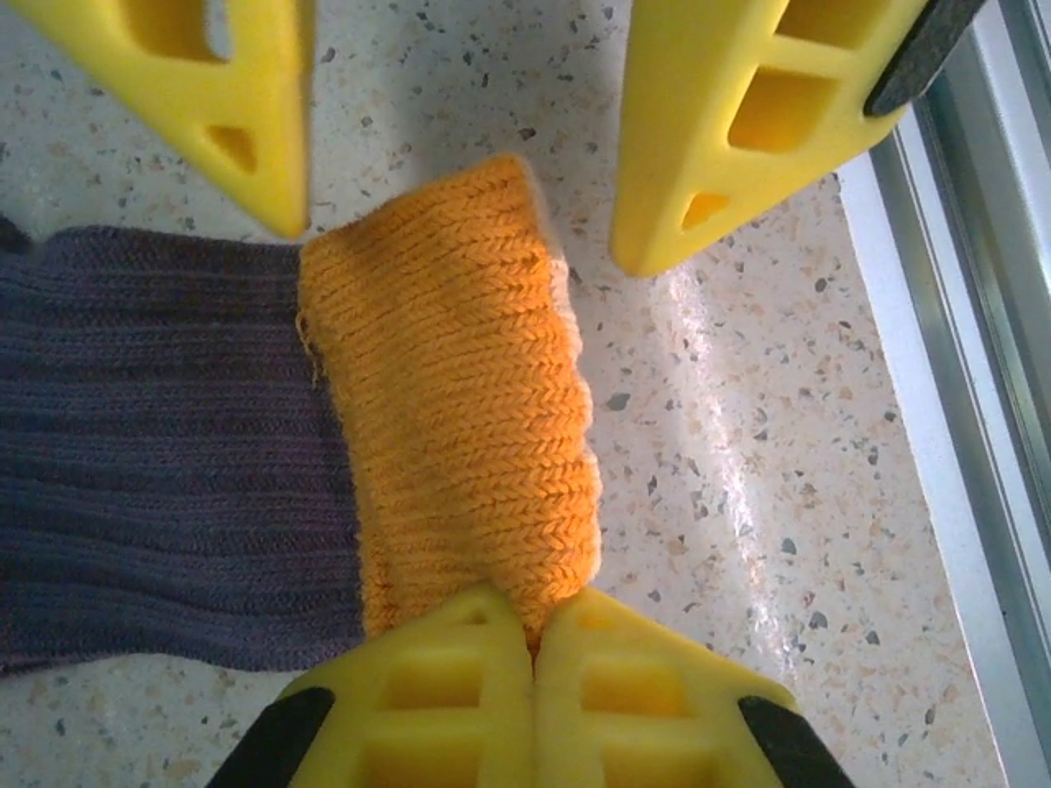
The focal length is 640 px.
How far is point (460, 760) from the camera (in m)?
0.056
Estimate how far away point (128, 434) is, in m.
0.113
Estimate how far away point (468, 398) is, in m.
0.087
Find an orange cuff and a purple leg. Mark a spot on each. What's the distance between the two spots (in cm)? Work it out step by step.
Orange cuff: at (462, 412), depth ≈ 8.8 cm
Purple leg: at (150, 445), depth ≈ 11.4 cm
Gap in the image plane ≈ 5.9 cm
Depth gap = 11.4 - 8.8 = 2.6 cm
Distance = sqrt(gap in the image plane^2 + depth gap^2) = sqrt(5.9^2 + 2.6^2) = 6.4 cm
